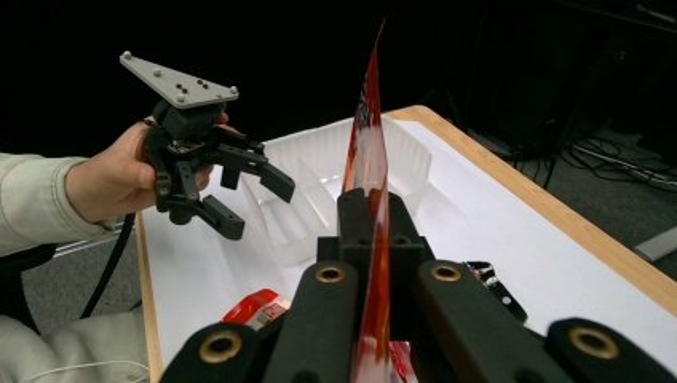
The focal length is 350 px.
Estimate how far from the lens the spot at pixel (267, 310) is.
361 millimeters

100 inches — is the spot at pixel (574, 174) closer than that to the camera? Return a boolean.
true

